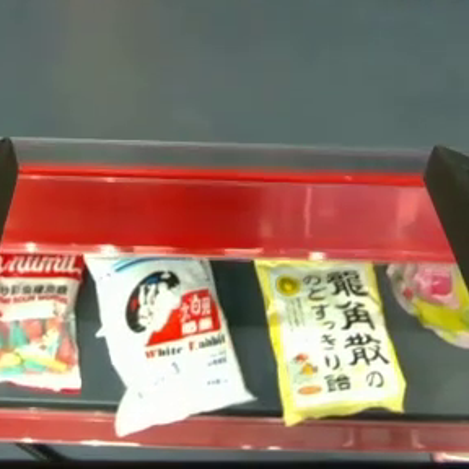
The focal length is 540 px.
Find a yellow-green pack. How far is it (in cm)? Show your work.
Location: (339, 373)
Edge pixels: (272, 346), (384, 326)
Apparent size = √((384 - 272)² + (346 - 326)²) = 114 px
Actual size ≈ 10.2 cm
Distance from the camera = focal length · actual size / apparent size = 540 · 10.2 / 114 = 48.3 cm
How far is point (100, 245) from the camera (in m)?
0.19
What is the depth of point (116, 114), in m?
0.18
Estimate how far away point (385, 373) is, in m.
0.46
